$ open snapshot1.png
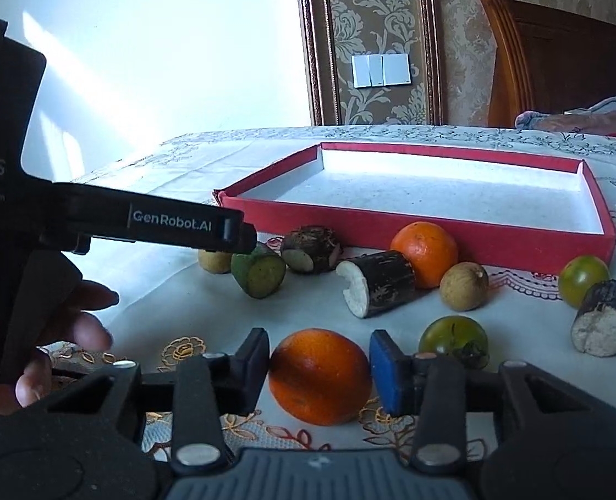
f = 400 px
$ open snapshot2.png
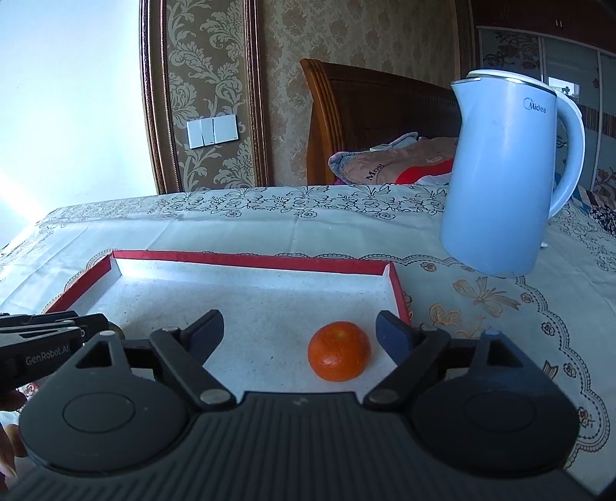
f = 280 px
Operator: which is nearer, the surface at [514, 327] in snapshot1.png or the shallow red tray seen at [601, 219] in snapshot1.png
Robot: surface at [514, 327] in snapshot1.png
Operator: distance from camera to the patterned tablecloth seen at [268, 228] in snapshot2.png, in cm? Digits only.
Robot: 40.5
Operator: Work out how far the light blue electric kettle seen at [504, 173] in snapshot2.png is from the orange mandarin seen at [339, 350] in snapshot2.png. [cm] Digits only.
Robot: 25.2
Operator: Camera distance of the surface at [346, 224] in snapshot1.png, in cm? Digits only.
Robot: 30.3
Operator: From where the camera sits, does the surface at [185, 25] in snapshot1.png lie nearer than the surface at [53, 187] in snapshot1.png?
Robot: no
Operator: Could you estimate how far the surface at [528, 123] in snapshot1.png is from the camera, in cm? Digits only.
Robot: 108.4
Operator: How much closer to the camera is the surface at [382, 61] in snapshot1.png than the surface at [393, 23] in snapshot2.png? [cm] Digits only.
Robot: 25.6
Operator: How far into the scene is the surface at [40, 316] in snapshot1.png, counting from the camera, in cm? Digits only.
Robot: 17.1
